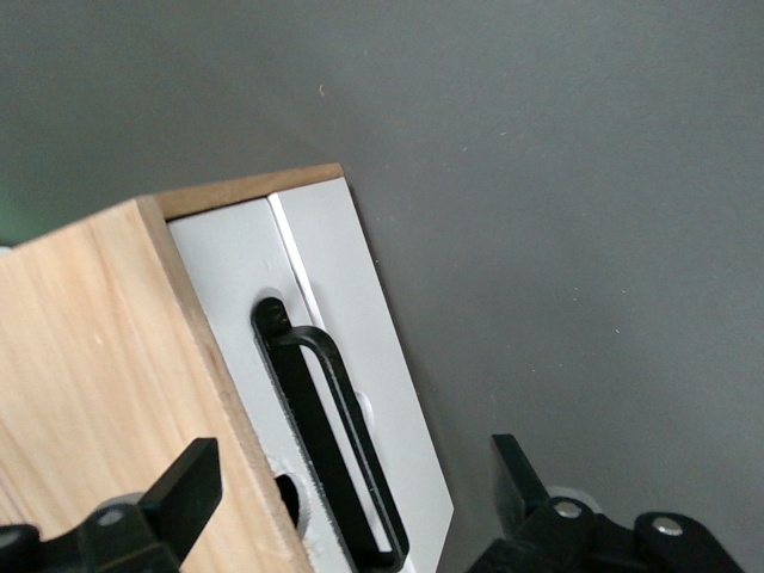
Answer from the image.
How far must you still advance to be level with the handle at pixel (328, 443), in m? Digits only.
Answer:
0.113
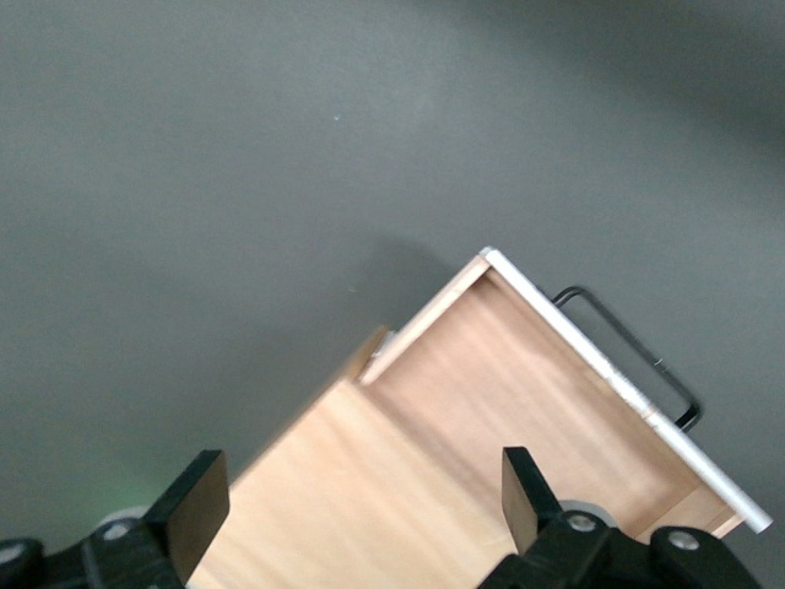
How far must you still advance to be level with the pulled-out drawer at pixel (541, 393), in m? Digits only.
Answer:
0.291
